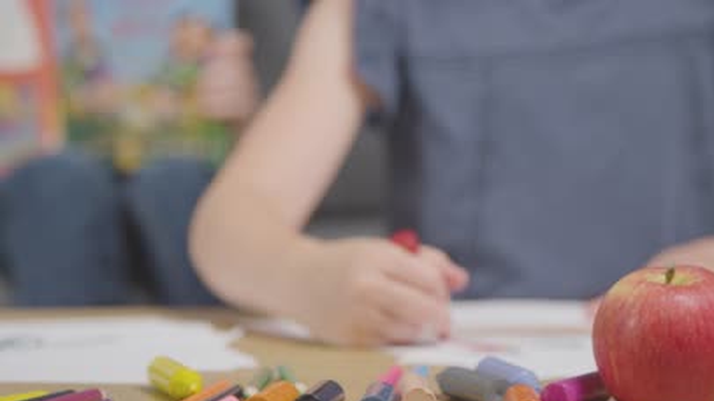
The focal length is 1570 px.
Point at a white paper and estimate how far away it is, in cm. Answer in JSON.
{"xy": [539, 338], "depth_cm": 105.7}
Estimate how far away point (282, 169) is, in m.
1.318
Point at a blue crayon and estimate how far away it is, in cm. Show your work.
Pixel: (509, 371)
Edge pixels: (479, 363), (539, 382)
Apparent size = √((539 − 479)² + (382 − 363)²) = 63 px
True size ≈ 3.2 cm
Depth = focal length × true size / apparent size = 1570 × 3.2 / 63 = 79.7 cm
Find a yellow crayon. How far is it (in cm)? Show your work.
Pixel: (174, 379)
Edge pixels: (150, 366), (199, 389)
Apparent size = √((199 − 150)² + (389 − 366)²) = 54 px
True size ≈ 2.9 cm
Depth = focal length × true size / apparent size = 1570 × 2.9 / 54 = 84.3 cm
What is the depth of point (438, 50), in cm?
140.1
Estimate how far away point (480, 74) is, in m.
1.408
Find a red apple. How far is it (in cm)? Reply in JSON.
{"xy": [667, 340], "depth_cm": 75.1}
